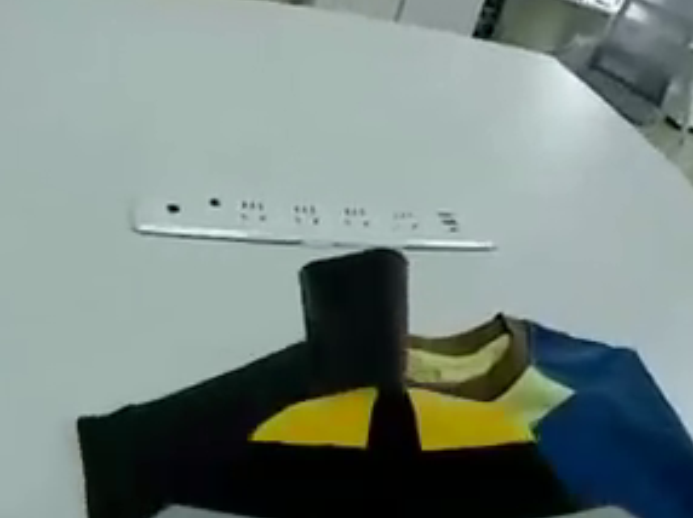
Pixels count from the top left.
Estimate depth: the surface at <98, 32>. Use cm. Answer in JSON. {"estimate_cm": 57.4}
For the log: distance between the surface at <98, 32> and the surface at <563, 308> in cm? Answer in JSON. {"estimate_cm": 63.6}
What's the distance from my viewpoint to the surface at <391, 131> in cm? Answer in JSON. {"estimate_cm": 54.0}
need distance the surface at <391, 131> to the surface at <311, 221>
Use cm. Answer in JSON. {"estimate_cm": 19.2}
Can you estimate how far the surface at <422, 308> is from the surface at <619, 265> in cm? Answer in JSON. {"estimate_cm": 23.2}
i need the depth for the surface at <563, 308>
Use cm. Answer in JSON. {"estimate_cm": 38.9}
what depth is the surface at <454, 262> at
Use cm. Answer in JSON. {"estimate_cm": 40.5}
